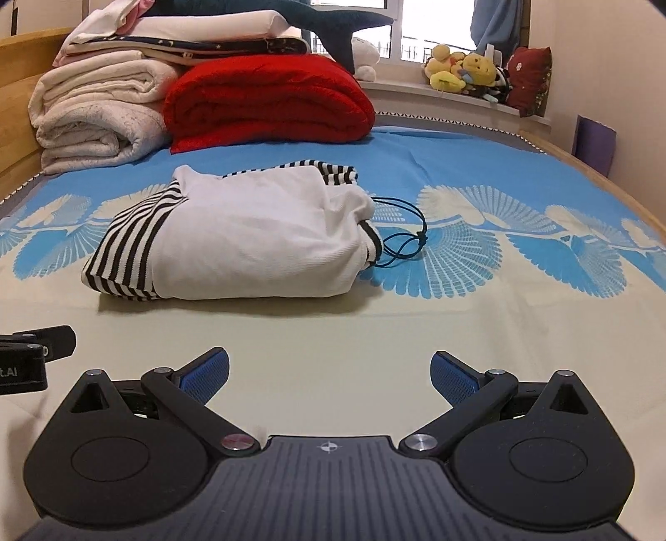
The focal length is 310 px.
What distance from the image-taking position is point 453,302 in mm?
316

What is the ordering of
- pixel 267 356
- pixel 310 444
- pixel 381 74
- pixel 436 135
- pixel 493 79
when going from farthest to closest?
pixel 381 74 → pixel 493 79 → pixel 436 135 → pixel 267 356 → pixel 310 444

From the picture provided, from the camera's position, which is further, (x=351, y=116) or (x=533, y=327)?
(x=351, y=116)

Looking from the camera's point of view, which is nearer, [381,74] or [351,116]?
[351,116]

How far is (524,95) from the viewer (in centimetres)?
104.5

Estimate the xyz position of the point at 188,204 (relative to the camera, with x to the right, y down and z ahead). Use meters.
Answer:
(-0.148, -0.078, 0.294)

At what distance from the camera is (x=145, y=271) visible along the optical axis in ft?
0.86

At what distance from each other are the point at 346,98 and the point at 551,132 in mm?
1120

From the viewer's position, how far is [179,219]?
274 millimetres

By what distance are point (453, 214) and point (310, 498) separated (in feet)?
1.65

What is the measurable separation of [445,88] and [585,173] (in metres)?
0.67

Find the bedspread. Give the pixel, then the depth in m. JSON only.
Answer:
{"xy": [458, 137], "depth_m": 0.928}

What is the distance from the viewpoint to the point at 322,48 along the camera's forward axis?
80.0 cm

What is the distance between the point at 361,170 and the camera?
0.62m

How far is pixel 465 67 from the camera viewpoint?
1.08 m

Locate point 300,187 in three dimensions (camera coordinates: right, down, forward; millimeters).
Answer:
(-37, -110, 359)

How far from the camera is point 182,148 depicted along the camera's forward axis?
28.92 inches

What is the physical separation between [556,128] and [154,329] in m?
1.65
